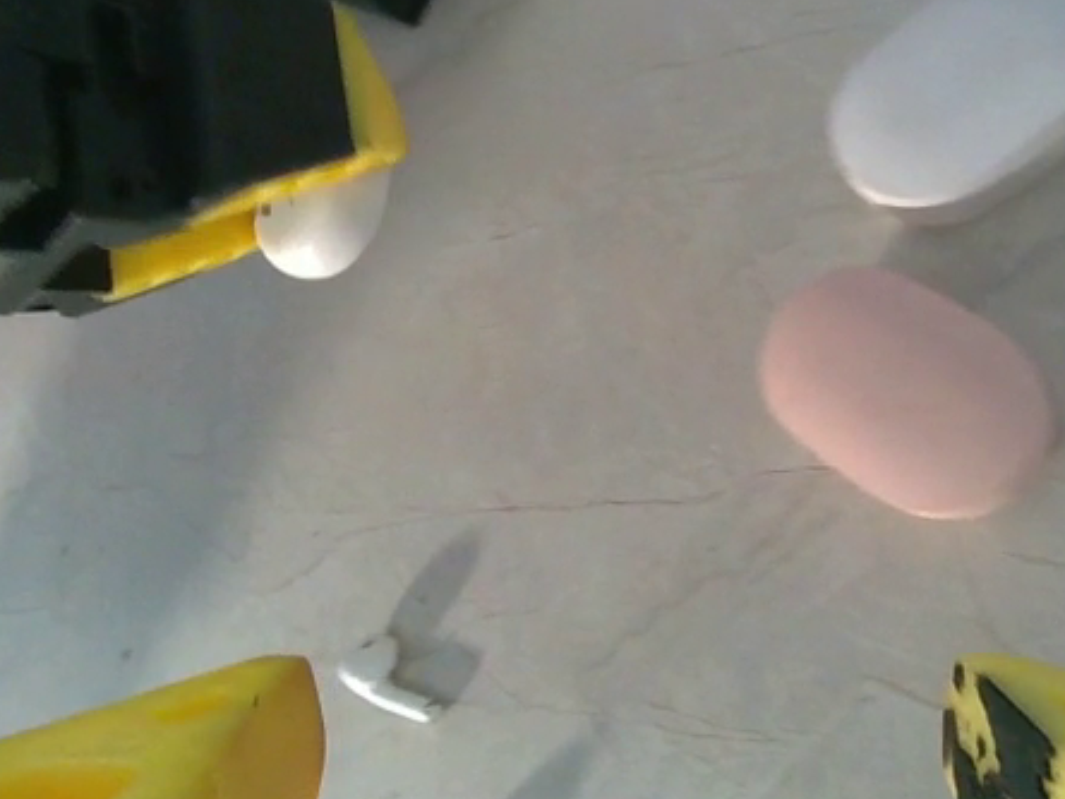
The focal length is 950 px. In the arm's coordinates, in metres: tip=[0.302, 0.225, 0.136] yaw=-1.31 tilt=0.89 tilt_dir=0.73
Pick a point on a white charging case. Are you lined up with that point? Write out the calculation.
White charging case: pixel (1001, 75)
Spot straight below the gripper: (923, 671)
Error right in the picture ≈ 0.034 m
Error up in the picture ≈ 0.113 m
Picture right, in the arm's axes = (cos(yaw), sin(yaw)) = (cos(-1.31), sin(-1.31)) = (0.258, -0.966)
Picture up, in the arm's axes = (-sin(yaw), cos(yaw)) = (0.966, 0.258)
Move = error right · picture right + error up · picture up = 0.034 · (0.258, -0.966) + 0.113 · (0.966, 0.258) = (0.118, -0.004) m
Goal = tip + move = (0.302, 0.225) + (0.118, -0.004) = (0.420, 0.221) m
Distance to move = √(0.118² + (-0.004)²) = 0.118 m
Lined up (within 0.02 m)? 0.118 ≥ 0.02, so no
